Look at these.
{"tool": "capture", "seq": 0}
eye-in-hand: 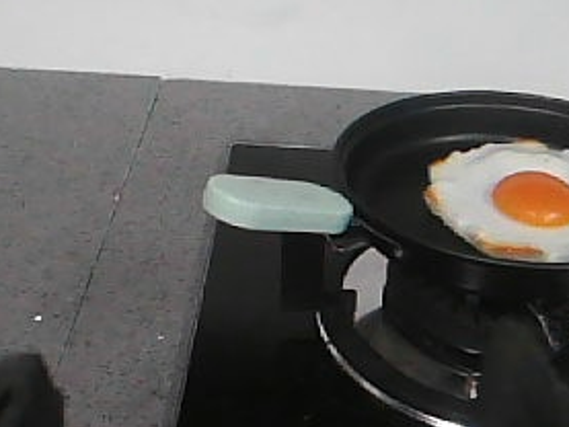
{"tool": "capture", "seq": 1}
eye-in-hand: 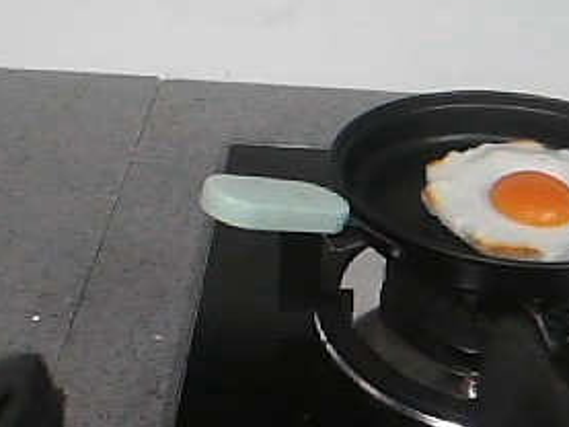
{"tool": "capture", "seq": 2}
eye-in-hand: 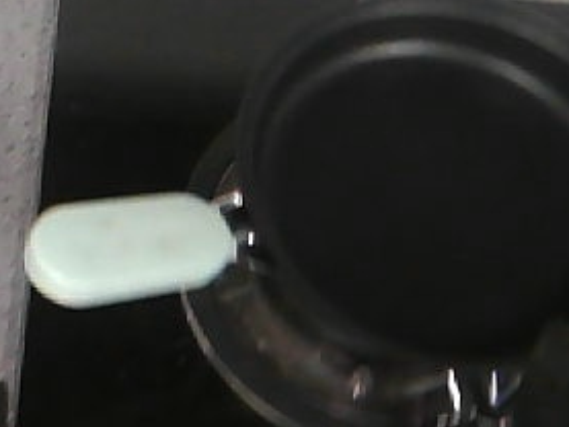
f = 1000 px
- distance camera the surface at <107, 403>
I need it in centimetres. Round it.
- 39 cm
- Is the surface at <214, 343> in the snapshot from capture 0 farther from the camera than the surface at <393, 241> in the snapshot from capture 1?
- yep
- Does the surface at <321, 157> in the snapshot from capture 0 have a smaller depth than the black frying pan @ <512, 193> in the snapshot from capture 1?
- nope
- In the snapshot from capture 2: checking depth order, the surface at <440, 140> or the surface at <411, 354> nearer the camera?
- the surface at <411, 354>
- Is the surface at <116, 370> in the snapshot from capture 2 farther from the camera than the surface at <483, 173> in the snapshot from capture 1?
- nope
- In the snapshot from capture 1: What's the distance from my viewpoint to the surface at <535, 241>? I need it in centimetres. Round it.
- 44 cm
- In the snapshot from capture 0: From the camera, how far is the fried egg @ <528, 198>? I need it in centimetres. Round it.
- 46 cm
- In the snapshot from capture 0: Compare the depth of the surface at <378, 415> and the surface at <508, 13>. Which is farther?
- the surface at <508, 13>
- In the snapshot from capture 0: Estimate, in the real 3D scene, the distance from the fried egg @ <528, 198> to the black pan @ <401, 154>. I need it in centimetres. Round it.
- 7 cm
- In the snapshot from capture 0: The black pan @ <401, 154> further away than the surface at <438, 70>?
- nope
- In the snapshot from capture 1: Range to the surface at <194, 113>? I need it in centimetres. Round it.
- 70 cm
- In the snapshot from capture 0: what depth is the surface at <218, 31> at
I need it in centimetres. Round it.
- 72 cm
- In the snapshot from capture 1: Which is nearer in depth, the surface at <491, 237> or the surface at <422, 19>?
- the surface at <491, 237>
